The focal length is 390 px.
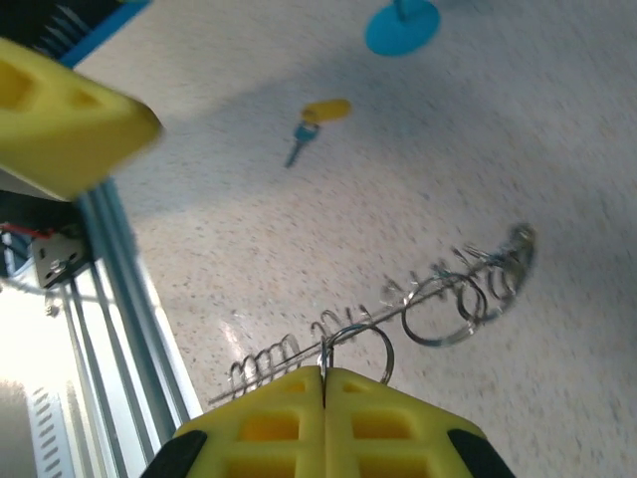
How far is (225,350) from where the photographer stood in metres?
0.334

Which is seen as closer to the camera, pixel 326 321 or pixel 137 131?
pixel 137 131

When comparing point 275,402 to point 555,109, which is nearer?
point 275,402

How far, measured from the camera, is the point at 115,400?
353 mm

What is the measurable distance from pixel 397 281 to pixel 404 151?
117 mm

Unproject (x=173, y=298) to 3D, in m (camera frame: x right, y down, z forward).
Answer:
(-0.140, 0.053, 0.371)

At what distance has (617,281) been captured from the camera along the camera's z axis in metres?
0.254

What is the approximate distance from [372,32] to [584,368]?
0.356 metres

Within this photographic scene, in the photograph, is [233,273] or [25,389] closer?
[233,273]

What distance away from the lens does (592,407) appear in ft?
0.773

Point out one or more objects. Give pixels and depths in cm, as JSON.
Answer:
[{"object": "key", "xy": [318, 119], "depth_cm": 38.6}]

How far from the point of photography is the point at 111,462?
0.333 meters

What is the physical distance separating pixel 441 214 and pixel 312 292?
0.122 metres

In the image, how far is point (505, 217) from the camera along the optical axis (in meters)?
0.293

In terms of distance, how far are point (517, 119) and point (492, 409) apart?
0.224 meters

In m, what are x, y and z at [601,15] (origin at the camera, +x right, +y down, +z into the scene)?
(0.235, -0.190, 0.323)

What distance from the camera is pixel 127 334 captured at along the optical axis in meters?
0.378

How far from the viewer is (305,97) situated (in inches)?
15.89
